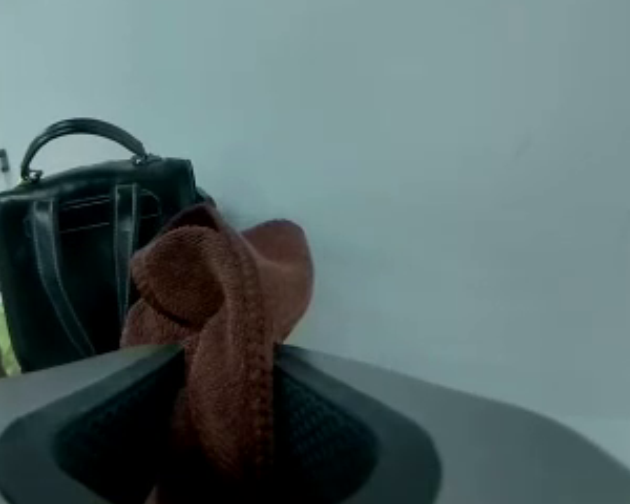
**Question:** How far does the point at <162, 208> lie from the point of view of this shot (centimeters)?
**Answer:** Looks like 30.9 centimeters.

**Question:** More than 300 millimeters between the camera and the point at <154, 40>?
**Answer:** yes

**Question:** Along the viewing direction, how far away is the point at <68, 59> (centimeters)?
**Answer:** It's roughly 47.9 centimeters from the lens.

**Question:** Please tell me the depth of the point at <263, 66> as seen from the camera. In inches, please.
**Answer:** 12.7 inches or so.

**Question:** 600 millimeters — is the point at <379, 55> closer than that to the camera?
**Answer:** yes

